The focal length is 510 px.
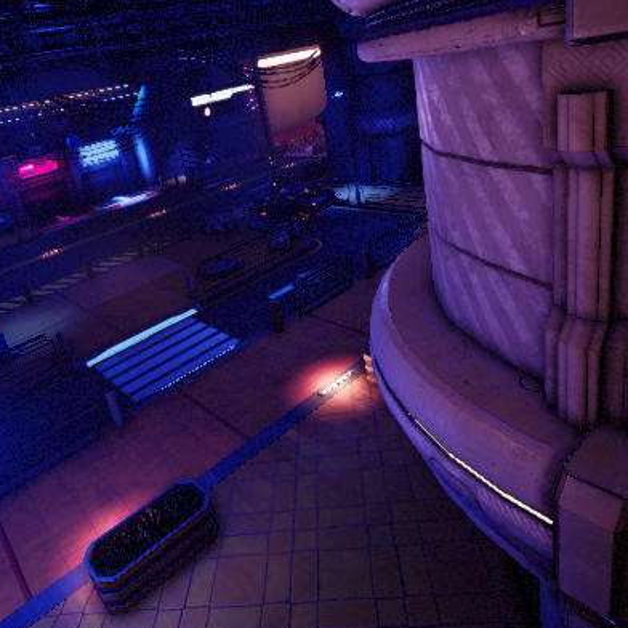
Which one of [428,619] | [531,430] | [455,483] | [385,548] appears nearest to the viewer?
[531,430]

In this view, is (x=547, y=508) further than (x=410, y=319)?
No

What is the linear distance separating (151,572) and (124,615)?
766mm

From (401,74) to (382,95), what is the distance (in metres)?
1.69

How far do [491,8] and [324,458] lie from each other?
376 inches

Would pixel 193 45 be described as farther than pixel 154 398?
Yes

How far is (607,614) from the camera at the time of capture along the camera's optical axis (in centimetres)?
418

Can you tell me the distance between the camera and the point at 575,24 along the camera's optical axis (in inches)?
104

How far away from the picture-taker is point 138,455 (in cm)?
1222

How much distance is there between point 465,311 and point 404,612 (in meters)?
5.11

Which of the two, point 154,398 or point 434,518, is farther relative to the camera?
point 154,398

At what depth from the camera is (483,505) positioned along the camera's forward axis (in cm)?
488

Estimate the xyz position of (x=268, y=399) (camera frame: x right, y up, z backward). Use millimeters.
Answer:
(-1233, -2105, -13395)

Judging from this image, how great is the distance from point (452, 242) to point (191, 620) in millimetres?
7247

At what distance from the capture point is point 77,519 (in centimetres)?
1076

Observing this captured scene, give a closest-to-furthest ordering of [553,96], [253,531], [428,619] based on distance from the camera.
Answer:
[553,96], [428,619], [253,531]

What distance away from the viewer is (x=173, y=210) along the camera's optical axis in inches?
1338

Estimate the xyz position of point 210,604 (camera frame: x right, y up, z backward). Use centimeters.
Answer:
(-173, -465, -882)

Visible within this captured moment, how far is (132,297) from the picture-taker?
20.9 metres

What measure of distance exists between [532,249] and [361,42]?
2.58 m

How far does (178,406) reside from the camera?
13.7 metres

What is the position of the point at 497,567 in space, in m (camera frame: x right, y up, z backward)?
(2.78, -3.86, -8.79)

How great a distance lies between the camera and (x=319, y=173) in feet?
116
